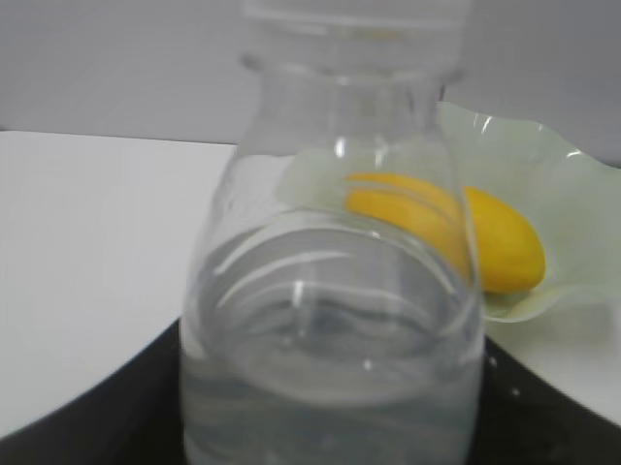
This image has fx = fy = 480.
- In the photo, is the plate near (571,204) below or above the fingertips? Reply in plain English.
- The plate near (571,204) appears above the fingertips in the photo.
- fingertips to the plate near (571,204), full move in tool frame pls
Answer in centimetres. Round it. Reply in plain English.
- In the end effector's own frame, reaching the plate near (571,204) takes a move of 17 centimetres right, 3 centimetres down and 20 centimetres forward.
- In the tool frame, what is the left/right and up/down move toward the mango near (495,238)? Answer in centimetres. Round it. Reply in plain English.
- The in-plane displacement from the gripper axis to the mango near (495,238) amounts to 10 centimetres right and 3 centimetres down.
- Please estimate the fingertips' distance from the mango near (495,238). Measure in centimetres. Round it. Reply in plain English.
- Distance from the fingertips to the mango near (495,238): 18 centimetres.
